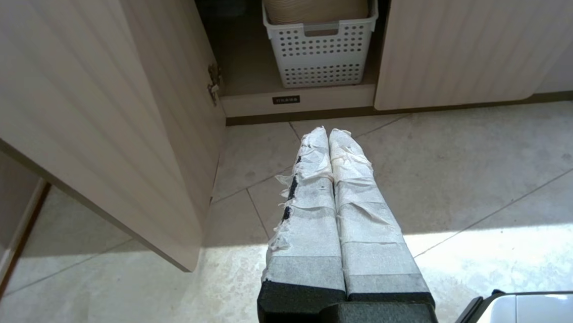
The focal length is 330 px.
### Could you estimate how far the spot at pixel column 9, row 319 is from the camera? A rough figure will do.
It's roughly 28 inches from the lens.

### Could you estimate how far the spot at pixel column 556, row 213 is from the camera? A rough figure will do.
It's roughly 28 inches from the lens.

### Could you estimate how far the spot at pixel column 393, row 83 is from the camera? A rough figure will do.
It's roughly 30 inches from the lens.

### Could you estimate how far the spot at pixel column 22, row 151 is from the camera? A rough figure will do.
It's roughly 13 inches from the lens.

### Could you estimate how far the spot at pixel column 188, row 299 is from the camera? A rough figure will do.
It's roughly 28 inches from the lens.

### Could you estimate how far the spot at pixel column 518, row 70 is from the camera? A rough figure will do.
It's roughly 29 inches from the lens.

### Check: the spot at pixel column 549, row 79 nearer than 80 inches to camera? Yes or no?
yes

